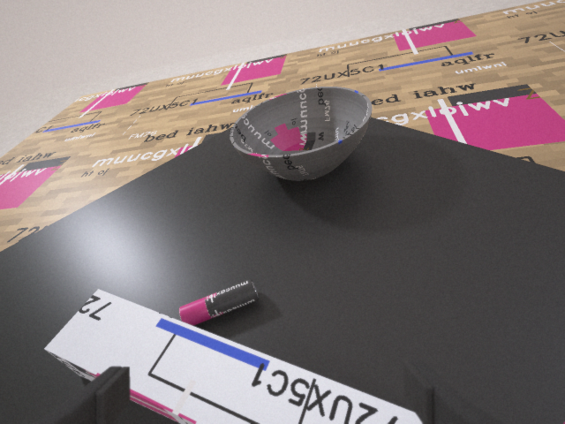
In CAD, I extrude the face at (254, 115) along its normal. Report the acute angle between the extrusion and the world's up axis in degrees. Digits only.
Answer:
73
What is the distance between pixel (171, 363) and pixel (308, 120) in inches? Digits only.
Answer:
10.8
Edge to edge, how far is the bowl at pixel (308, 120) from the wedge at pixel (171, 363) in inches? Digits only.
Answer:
5.5
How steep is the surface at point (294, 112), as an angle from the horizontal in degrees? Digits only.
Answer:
58
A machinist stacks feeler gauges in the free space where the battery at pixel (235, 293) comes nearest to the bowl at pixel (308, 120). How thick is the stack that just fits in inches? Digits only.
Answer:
3.8
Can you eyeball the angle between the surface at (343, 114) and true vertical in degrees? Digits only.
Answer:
34
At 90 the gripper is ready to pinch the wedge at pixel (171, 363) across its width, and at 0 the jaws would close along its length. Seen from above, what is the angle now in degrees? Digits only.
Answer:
24
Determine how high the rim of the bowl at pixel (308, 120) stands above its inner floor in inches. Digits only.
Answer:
1.8
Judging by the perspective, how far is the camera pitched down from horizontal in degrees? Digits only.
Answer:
39
